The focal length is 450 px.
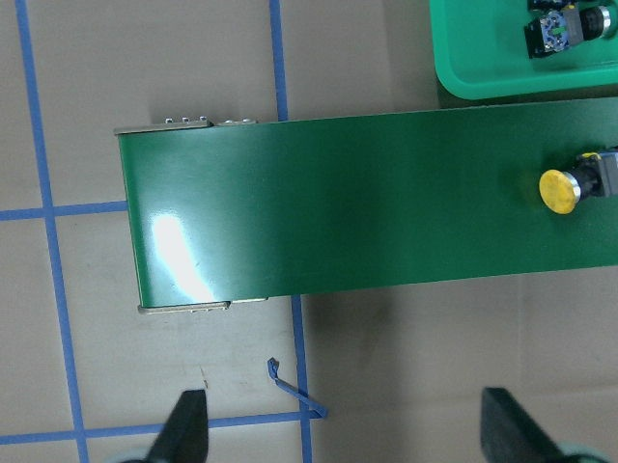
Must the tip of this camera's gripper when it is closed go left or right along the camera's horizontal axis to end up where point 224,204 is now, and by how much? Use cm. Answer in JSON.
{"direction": "left", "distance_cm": 8.7}

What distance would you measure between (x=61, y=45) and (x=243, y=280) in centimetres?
28.9

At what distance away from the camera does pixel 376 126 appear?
37.5 cm

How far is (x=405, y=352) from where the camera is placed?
47.8 cm

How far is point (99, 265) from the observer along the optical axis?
0.453 metres

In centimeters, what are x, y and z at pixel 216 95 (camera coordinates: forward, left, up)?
(43.8, 9.4, 13.4)

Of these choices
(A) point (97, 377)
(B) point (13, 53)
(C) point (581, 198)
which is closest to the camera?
(C) point (581, 198)

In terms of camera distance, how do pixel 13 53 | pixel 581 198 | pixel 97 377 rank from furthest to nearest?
pixel 97 377
pixel 13 53
pixel 581 198

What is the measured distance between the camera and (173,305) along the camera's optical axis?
0.387 m

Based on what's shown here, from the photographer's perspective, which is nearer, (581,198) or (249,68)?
(581,198)

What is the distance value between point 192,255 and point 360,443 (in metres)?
0.283

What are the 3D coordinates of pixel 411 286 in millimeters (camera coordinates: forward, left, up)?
(469, -104, -59)

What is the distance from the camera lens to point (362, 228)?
385 mm

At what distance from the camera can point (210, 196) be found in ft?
1.240

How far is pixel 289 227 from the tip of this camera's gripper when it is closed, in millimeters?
233

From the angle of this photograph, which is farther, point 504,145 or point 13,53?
point 13,53

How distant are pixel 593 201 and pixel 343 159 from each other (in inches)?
8.86

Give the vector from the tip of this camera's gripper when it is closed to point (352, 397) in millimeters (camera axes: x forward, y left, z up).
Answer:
(321, -31, -122)

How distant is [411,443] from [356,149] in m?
0.331

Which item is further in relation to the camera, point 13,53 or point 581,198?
point 13,53

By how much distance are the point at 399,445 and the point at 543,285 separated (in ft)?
0.764

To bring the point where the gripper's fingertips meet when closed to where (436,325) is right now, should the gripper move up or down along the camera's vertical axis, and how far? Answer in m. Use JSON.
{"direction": "down", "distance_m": 0.042}

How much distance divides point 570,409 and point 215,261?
42.2 centimetres

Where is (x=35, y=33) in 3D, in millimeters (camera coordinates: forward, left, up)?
(424, 266, 190)

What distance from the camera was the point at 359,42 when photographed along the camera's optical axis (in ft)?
1.436

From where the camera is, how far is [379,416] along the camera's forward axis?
1.594 ft

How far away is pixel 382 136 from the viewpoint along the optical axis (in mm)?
376
